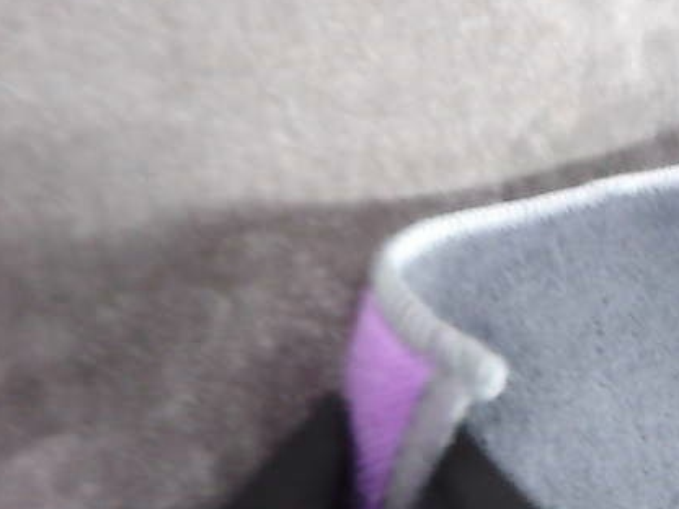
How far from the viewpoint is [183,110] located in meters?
0.131

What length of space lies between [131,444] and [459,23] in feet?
0.369

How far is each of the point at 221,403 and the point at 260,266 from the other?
25 mm

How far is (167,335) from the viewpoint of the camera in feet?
0.416

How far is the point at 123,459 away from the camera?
0.122m

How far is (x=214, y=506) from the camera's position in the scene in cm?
12.9

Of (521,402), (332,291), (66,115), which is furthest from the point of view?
(521,402)

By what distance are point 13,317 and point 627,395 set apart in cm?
14.5

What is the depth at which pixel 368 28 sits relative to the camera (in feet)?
0.503

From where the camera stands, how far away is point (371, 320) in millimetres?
131

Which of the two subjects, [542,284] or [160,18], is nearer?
[160,18]

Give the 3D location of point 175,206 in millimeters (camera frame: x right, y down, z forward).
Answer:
(-28, -8, 129)

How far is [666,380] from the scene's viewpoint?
0.642 ft

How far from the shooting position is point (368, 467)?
0.110m

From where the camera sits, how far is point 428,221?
15.8 centimetres

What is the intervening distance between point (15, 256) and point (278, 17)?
6.5 cm

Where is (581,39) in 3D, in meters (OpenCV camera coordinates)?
(0.063, -0.056, 0.191)

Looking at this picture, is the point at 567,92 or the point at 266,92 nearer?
the point at 266,92

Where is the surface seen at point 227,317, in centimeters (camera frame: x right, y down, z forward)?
(-2.0, 1.1, 13.3)

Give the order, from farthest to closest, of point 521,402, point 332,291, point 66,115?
point 521,402, point 332,291, point 66,115

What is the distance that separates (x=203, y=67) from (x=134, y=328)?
4.7 centimetres

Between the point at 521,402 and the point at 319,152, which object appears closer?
the point at 319,152

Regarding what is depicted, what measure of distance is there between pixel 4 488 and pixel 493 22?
0.138 meters
